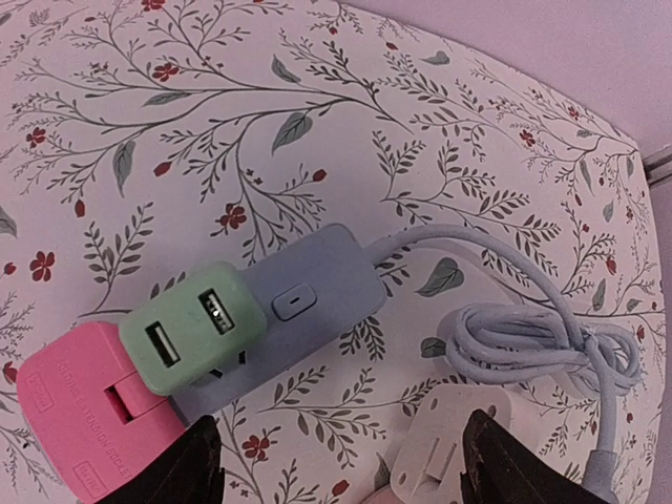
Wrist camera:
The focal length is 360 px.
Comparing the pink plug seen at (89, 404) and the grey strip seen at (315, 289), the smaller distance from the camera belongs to the pink plug.
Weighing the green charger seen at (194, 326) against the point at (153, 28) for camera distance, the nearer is the green charger seen at (194, 326).
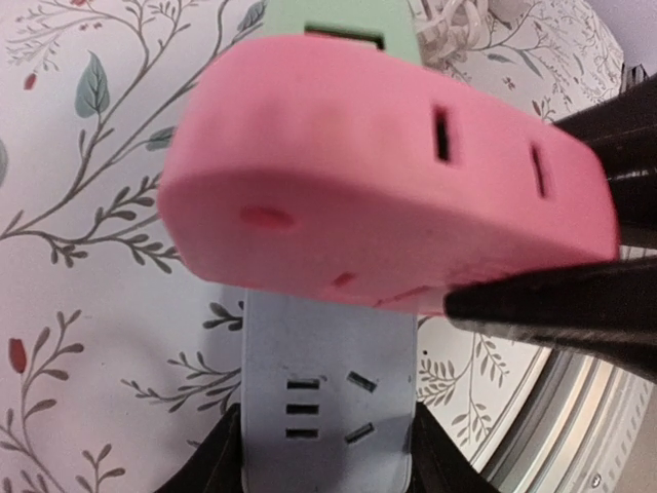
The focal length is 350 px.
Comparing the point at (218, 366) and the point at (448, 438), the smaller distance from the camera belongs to the point at (448, 438).
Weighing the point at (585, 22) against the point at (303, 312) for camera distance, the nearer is the point at (303, 312).
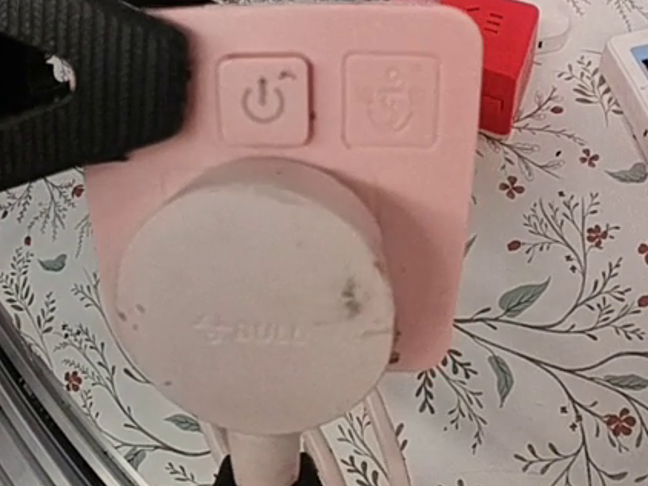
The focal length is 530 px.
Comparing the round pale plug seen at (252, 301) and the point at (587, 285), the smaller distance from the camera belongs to the round pale plug seen at (252, 301).
